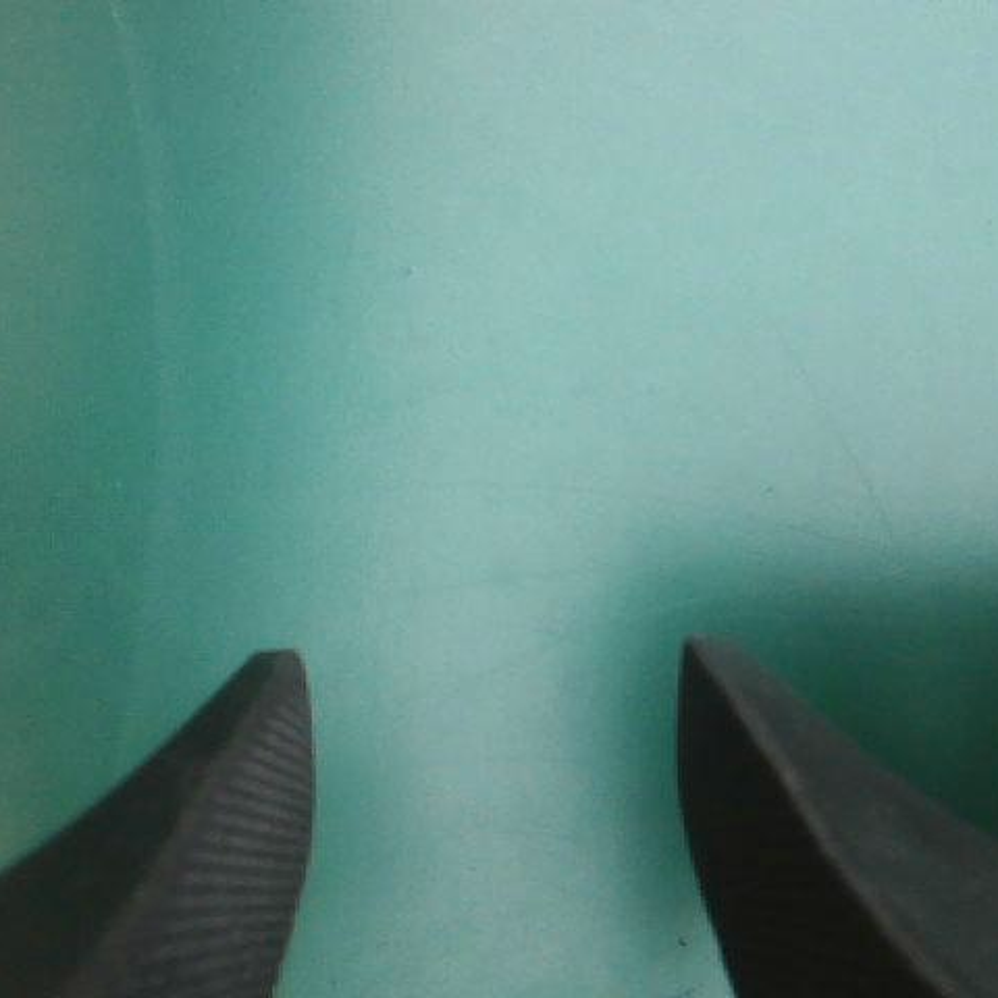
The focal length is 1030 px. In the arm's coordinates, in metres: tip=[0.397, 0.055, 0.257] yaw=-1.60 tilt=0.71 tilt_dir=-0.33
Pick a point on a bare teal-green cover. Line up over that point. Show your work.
Bare teal-green cover: at (514, 312)
Where the gripper would land: (331, 755)
Gap right in the image ≈ 0.059 m
Gap up in the image ≈ 0.144 m
Image right, in the arm's axes = (cos(yaw), sin(yaw)) = (cos(-1.60), sin(-1.60)) = (-0.029, -1.000)
Image up, in the arm's axes = (-sin(yaw), cos(yaw)) = (1.000, -0.029)
Move = gap right × image right + gap up × image up = 0.059 × (-0.029, -1.000) + 0.144 × (1.000, -0.029) = (0.142, -0.063) m
New position = tip + move = (0.397, 0.055) + (0.142, -0.063) = (0.539, -0.008) m
Length of the move = √(0.142² + (-0.063)²) = 0.155 m
Already lined up (within 0.02 m)? 0.155 ≥ 0.02, so no
